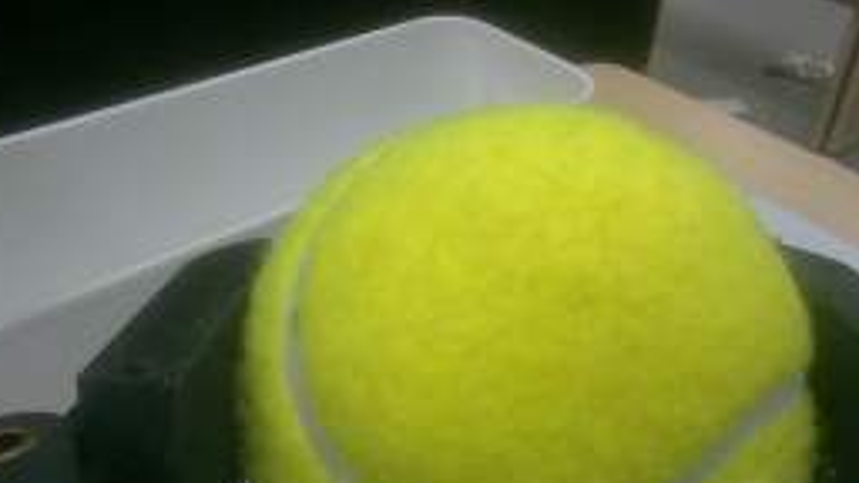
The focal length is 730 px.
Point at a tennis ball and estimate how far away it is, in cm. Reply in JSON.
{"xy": [528, 404], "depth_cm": 6.6}
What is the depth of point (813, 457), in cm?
7.9
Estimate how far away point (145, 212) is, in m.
0.276
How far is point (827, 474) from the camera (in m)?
0.080
